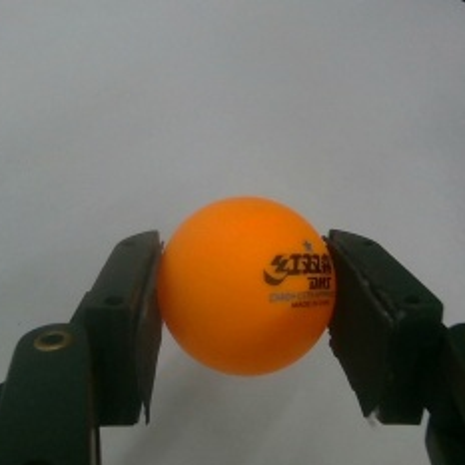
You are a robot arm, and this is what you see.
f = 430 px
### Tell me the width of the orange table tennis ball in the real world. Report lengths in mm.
32 millimeters

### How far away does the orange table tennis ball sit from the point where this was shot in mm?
70 millimeters

